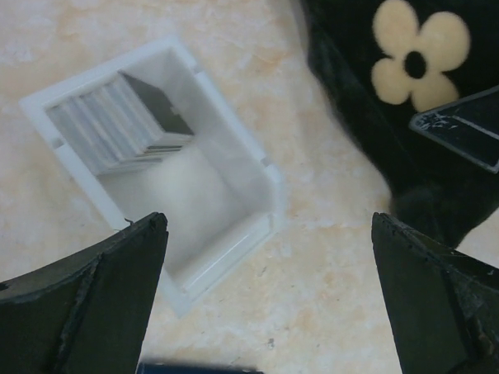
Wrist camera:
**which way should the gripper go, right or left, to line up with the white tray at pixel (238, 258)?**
left

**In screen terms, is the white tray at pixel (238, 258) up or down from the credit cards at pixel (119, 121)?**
down

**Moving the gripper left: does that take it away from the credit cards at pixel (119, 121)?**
no

